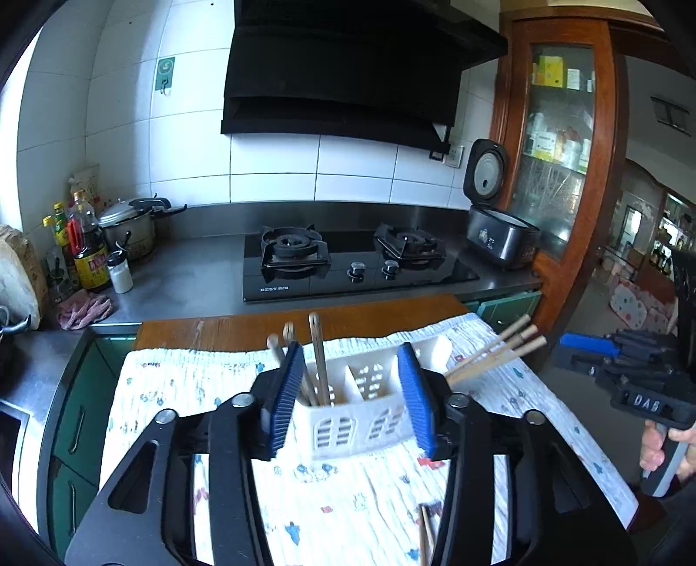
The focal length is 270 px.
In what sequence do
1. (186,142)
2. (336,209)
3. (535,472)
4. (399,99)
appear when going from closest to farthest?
(535,472)
(186,142)
(399,99)
(336,209)

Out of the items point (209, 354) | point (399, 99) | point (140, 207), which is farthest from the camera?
point (399, 99)

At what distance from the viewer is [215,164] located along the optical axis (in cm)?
81.5

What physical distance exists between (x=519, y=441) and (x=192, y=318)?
597 millimetres

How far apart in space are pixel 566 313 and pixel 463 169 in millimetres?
845

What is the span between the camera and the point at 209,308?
1.824ft

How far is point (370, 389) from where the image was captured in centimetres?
32.2

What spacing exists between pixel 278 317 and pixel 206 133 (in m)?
0.724

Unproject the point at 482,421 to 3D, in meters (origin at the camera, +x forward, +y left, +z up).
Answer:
(0.068, -0.040, -0.043)

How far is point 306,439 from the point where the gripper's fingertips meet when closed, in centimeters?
19.0

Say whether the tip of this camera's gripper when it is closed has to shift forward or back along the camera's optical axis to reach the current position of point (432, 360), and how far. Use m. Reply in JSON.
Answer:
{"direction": "forward", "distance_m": 0.201}

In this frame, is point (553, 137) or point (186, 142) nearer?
point (186, 142)

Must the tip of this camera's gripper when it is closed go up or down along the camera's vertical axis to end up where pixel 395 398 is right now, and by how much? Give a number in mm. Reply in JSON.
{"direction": "down", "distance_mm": 80}

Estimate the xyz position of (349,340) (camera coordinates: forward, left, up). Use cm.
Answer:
(49.6, 0.4, -11.0)

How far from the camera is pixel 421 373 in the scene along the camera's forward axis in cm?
9.8

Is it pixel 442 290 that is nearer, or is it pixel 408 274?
pixel 442 290

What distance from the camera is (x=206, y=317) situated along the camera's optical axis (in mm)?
514

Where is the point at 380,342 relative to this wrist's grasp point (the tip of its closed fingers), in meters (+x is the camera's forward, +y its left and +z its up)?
(0.378, -0.057, -0.083)

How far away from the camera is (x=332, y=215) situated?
1.047 metres

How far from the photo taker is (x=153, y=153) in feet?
2.278

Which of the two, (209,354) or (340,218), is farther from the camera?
(340,218)

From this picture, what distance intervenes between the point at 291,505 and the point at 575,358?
329mm

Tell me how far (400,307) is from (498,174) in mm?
888

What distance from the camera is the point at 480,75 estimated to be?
2.966 feet

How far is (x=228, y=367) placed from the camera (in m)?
0.407

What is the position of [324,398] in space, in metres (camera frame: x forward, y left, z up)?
(0.216, 0.023, -0.101)

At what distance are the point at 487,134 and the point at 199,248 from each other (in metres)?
1.394
